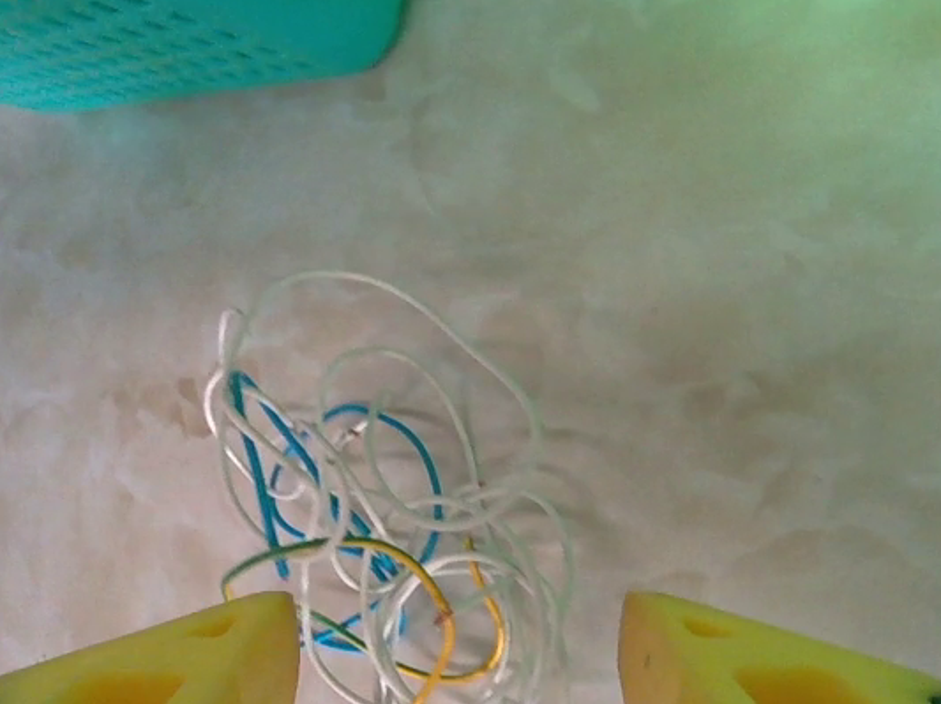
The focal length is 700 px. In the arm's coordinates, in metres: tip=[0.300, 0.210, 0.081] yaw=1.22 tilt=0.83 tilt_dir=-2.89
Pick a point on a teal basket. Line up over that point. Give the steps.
Teal basket: pixel (240, 4)
Spot straight below the gripper: (628, 581)
Offset right in the picture: about -0.064 m
Offset up in the picture: about 0.132 m
Picture right, in the arm's axes = (cos(yaw), sin(yaw)) = (cos(1.22), sin(1.22)) = (0.344, 0.939)
Picture up, in the arm's axes = (-sin(yaw), cos(yaw)) = (-0.939, 0.344)
Move = offset right * picture right + offset up * picture up = -0.064 * (0.344, 0.939) + 0.132 * (-0.939, 0.344) = (-0.146, -0.015) m
Target = tip + move = (0.300, 0.210) + (-0.146, -0.015) = (0.154, 0.195) m
Distance to move = sqrt((-0.146)^2 + (-0.015)^2) = 0.147 m
Lined up before moving (within 0.02 m)? 0.147 >= 0.02, so no
